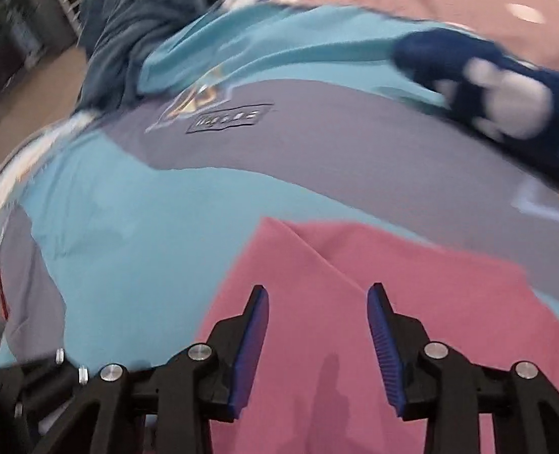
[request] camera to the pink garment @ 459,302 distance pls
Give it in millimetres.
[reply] 155 mm or so.
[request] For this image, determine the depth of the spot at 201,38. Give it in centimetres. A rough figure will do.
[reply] About 53 cm from the camera.
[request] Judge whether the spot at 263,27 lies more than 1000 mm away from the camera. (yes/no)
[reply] No
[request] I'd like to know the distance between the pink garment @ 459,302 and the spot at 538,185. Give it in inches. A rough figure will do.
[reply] Approximately 5 in.
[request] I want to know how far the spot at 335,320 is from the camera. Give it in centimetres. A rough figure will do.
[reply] The camera is 17 cm from the spot at 335,320.
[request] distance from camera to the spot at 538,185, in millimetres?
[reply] Estimated at 186 mm.
